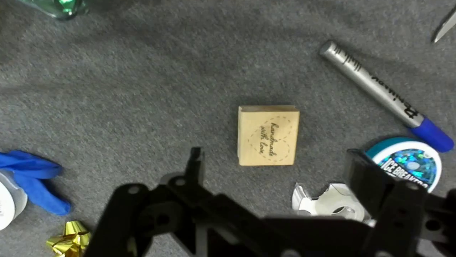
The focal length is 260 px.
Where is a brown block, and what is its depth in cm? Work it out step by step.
Pixel: (269, 139)
Edge pixels: (237, 135), (297, 135)
Size in the image = 297 − 237 = 60 px
True size ≈ 5.2 cm
Distance = focal length × true size / size in the image = 260 × 5.2 / 60 = 22.5 cm
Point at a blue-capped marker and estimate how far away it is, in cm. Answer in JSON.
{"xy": [387, 95], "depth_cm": 23.0}
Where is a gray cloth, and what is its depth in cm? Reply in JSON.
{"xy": [153, 96], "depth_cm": 23.7}
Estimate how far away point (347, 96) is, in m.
0.244
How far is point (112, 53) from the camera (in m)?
0.220
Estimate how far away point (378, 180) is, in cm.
12.6
